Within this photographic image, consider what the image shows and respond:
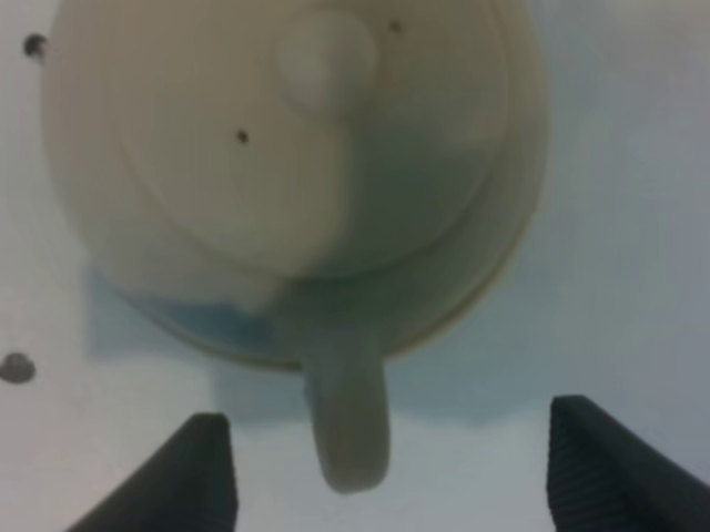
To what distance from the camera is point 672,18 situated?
7.15 inches

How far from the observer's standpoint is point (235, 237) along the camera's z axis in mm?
156

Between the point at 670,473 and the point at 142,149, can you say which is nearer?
the point at 670,473

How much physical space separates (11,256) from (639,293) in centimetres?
16.2

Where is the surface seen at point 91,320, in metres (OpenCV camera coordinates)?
(-0.065, 0.013, 0.167)

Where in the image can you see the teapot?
[298, 166]

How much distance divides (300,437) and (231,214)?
0.203 ft

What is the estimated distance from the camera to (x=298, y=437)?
17.6 cm

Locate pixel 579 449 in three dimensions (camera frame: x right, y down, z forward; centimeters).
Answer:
(3.3, 2.7, 10.2)

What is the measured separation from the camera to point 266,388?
175 millimetres

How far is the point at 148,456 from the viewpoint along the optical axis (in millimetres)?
172

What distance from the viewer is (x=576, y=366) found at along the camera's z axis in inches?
7.37

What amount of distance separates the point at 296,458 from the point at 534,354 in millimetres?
70

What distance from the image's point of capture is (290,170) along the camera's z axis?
0.511 feet

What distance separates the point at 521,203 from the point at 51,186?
117mm

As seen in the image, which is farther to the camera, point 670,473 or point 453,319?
point 453,319

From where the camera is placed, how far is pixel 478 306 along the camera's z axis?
0.181 meters
